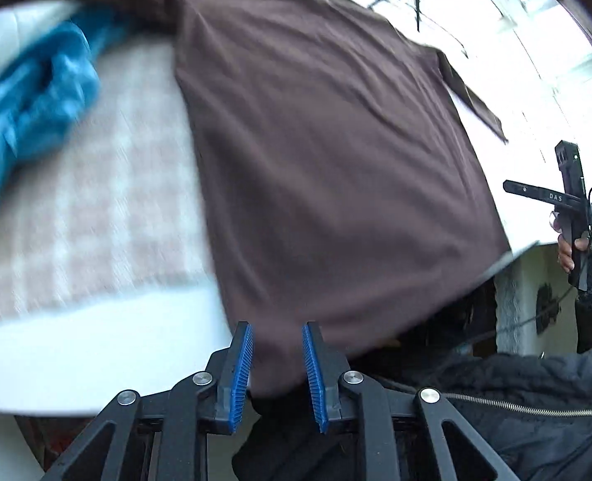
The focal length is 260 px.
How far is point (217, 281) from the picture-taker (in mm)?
175

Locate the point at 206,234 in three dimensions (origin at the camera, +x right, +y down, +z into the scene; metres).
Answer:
(-0.066, -0.005, 0.180)

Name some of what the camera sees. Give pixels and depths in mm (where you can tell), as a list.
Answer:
- crumpled blue garment (29,109)
- shirt (332,167): 218 mm

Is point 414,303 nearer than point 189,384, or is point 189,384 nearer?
point 189,384

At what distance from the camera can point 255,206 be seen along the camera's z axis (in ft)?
0.63

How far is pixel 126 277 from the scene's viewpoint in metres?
0.15

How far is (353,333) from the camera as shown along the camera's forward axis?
18.9 cm

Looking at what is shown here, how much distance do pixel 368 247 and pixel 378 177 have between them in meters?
0.07

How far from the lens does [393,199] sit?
22.9 cm

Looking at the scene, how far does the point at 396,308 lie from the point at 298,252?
0.329 feet

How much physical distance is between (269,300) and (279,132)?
14.1 centimetres

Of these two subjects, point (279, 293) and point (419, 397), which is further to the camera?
point (279, 293)

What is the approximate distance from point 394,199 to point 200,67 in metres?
0.23

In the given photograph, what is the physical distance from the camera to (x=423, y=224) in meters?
0.23

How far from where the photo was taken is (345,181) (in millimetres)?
218

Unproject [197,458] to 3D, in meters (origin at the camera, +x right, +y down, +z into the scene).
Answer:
(-0.023, 0.053, 0.042)

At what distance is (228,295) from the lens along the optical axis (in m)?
0.17

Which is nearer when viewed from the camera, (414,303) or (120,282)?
(120,282)
